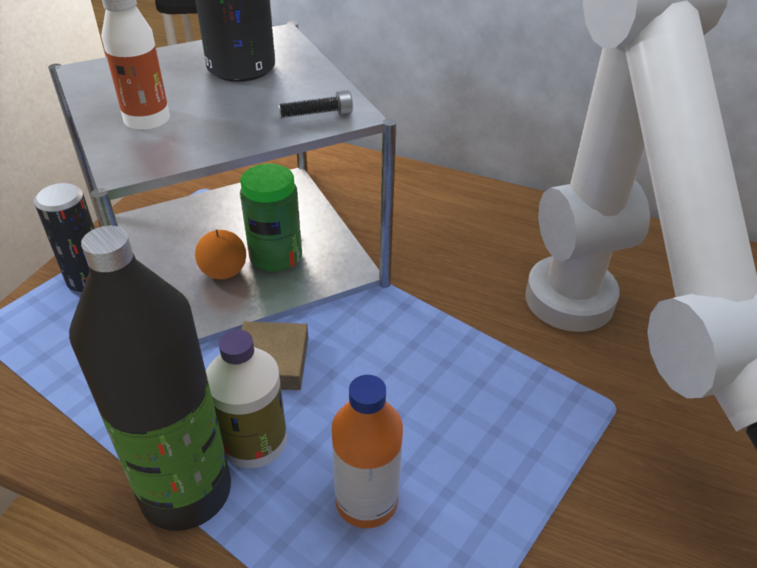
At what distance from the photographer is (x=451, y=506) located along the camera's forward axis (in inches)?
26.37

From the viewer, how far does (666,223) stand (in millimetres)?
590

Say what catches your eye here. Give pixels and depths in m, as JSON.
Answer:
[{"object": "bottle", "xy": [367, 455], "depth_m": 0.572}]

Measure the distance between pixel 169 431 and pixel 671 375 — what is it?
413 millimetres

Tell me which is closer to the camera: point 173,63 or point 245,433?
point 245,433

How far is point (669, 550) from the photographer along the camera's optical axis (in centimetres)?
64.3

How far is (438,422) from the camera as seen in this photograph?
29.16 inches

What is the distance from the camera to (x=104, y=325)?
18.96 inches

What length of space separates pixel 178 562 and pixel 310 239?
44.6cm

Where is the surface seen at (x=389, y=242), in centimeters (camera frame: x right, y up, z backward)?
(1.4, 5.0, -84.2)

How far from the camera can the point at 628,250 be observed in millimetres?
957

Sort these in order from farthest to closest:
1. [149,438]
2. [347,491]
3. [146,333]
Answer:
[347,491]
[149,438]
[146,333]

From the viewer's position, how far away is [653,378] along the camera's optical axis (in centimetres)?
79.2

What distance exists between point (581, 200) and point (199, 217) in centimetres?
51.8

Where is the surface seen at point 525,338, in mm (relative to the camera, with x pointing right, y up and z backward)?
(175, -65, -834)

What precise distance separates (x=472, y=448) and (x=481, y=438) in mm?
17

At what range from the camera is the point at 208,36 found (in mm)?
766

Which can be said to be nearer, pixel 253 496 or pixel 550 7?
pixel 253 496
